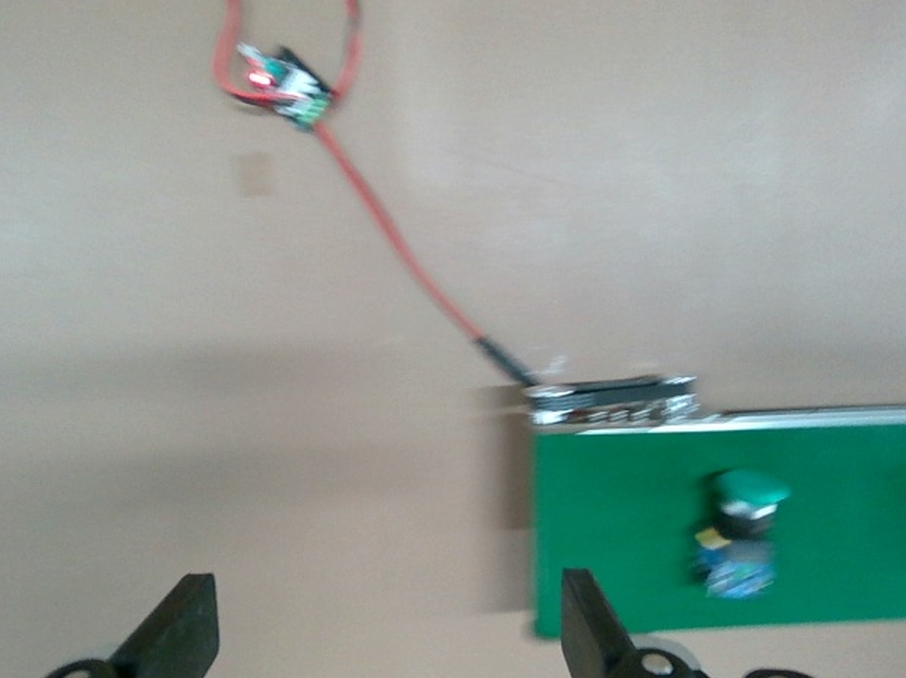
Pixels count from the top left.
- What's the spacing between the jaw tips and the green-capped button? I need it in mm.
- It's 321 millimeters.
